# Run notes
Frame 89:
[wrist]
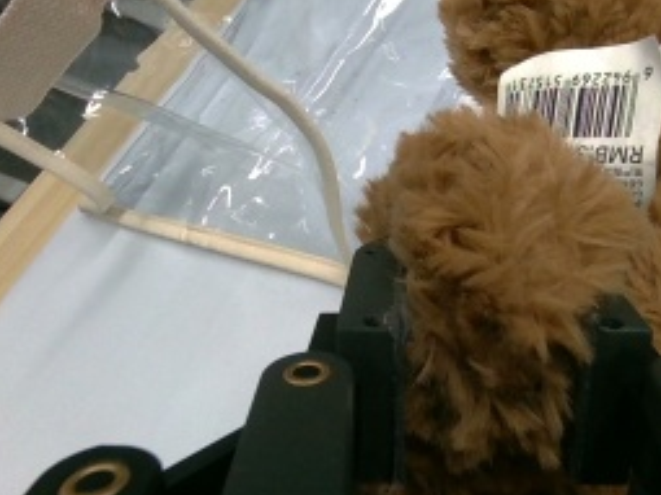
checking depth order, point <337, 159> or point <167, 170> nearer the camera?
point <337, 159>

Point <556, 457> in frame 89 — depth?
around 2.9 inches

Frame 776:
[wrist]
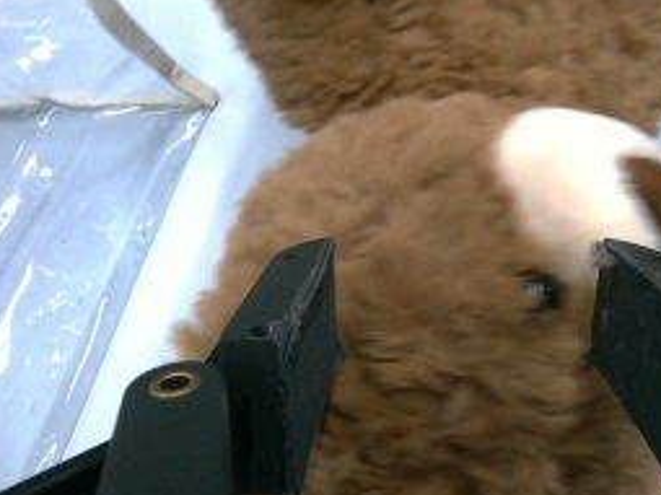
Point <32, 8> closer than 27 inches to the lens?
yes

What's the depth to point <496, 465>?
around 4.0 inches

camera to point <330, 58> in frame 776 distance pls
around 7.7 inches

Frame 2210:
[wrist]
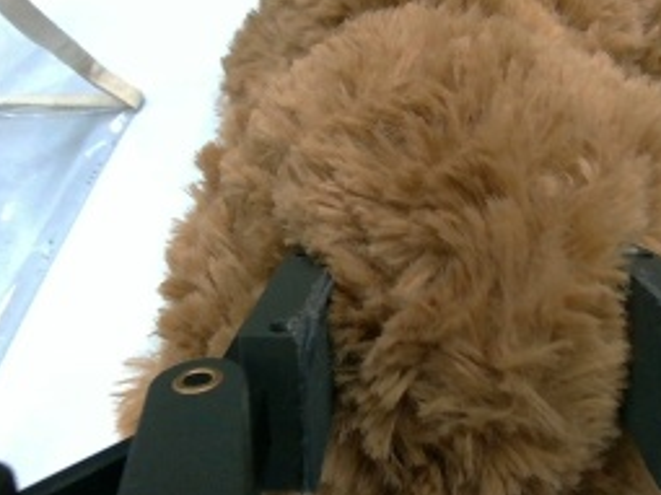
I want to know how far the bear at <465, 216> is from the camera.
around 3.3 inches

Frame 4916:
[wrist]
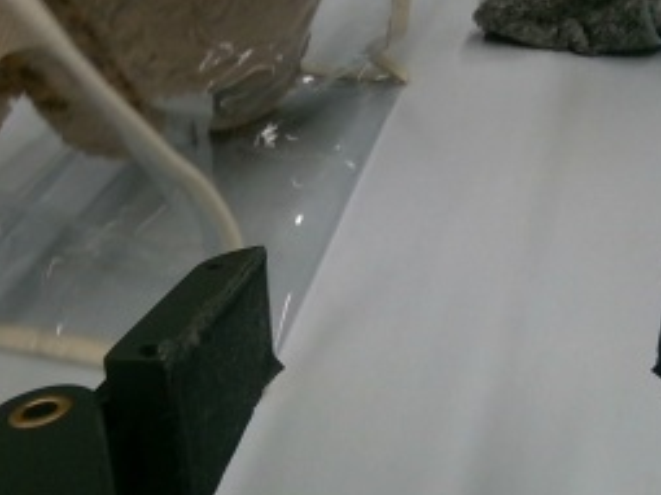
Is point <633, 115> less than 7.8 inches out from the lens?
no

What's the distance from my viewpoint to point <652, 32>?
around 13.8 inches

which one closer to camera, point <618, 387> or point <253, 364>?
point <253, 364>

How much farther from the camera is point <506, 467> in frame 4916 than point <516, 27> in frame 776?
1.3 inches

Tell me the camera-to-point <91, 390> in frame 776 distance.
around 9.7 inches

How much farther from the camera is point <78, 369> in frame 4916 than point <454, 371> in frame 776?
6.2 inches

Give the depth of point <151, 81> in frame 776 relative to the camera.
around 13.2 inches

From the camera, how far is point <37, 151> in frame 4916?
around 15.6 inches

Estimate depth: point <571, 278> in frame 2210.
around 3.1 inches

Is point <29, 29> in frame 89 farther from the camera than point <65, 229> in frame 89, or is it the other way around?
point <65, 229> in frame 89

